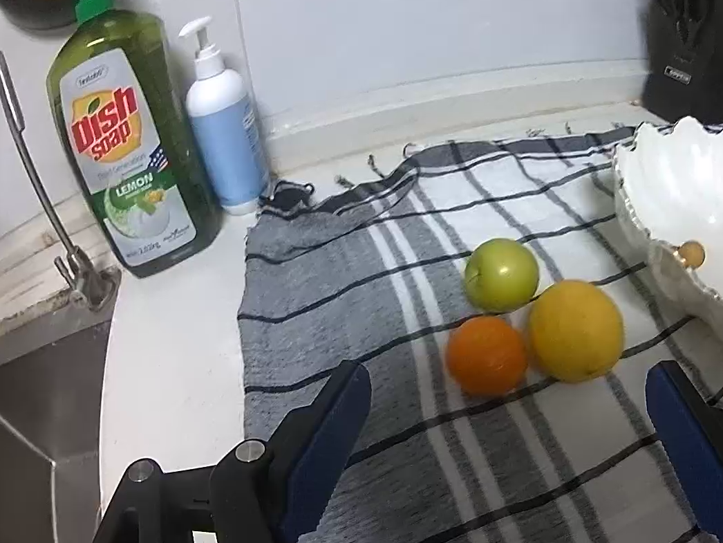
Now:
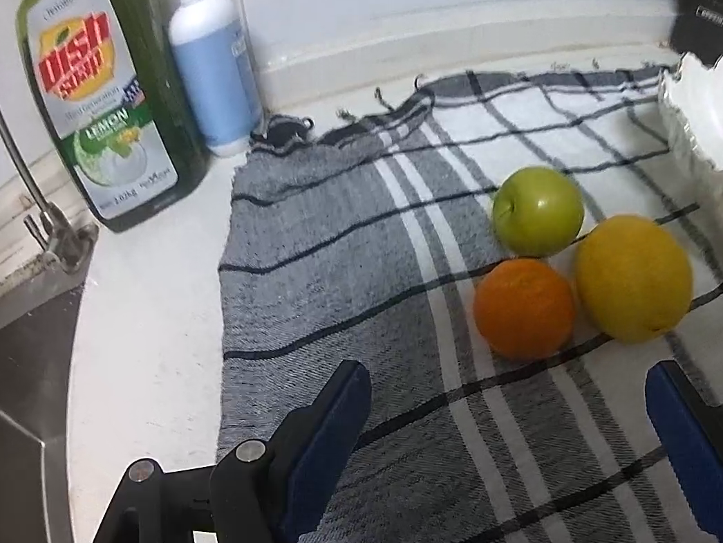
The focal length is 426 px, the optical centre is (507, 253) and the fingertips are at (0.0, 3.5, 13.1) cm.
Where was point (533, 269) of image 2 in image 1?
[495, 324]
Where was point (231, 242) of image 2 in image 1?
[247, 295]
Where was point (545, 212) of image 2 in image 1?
[505, 278]
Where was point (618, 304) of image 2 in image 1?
[559, 354]
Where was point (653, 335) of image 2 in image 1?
[590, 377]
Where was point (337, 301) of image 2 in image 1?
[338, 347]
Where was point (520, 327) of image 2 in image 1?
[483, 370]
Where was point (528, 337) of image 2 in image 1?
[489, 378]
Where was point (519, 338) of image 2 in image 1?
[482, 379]
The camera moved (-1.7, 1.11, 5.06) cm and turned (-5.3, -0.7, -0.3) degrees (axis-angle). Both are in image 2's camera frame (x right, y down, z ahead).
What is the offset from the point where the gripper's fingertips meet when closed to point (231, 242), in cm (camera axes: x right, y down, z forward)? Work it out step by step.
Match in image 1: (247, 295)
Lens distortion: noticeable, but triangulation still works here
Corrected for the turn = (247, 295) rotated by (5.3, 0.7, 0.3) degrees = (255, 254)
Shift in x = 255 - 231 = 24 px
Pixels from centre = 255 - 507 = -252 px
Depth = (focal length * move right - pixels from centre * move ahead) / shift = (426 * (-1.7) - (-252) * 5.06) / 24 = (-724.2 - (-1275.12)) / 24 = 550.92 / 24 = 23.0 cm
Right of the camera ≈ -17.5 cm
Down from the camera ≈ -0.7 cm
From the fingertips = (right, down, depth) - fingertips = (-17.5, -0.7, 23.0) - (0.0, 3.5, 13.1) = (-17.5, -4.2, 9.9) cm
Would the fingertips close on that exact spot? no
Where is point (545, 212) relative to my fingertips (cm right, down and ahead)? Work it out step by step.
Match in image 1: (505, 278)
Lens distortion: small
Corrected for the turn = (505, 278) rotated by (5.3, 0.7, 0.3) degrees = (510, 239)
Shift in x = 510 - 545 = -35 px
Pixels from centre = 510 - 507 = 3 px
Depth = (focal length * move right - pixels from centre * move ahead) / shift = (426 * (-1.7) - 3 * 5.06) / (-35) = (-724.2 - 15.18) / (-35) = -739.38 / (-35) = 21.1 cm
Right of the camera = (x - centre x) * depth / focal length = (545 - 507) * 21.1 / 426 = 1.9 cm
Down from the camera = (y - centre y) * depth / focal length = (212 - 253) * 21.1 / 426 = -2.0 cm
From the fingertips = (right, down, depth) - fingertips = (1.9, -2.0, 21.1) - (0.0, 3.5, 13.1) = (1.9, -5.5, 8.0) cm
Would the fingertips close on that exact spot? no
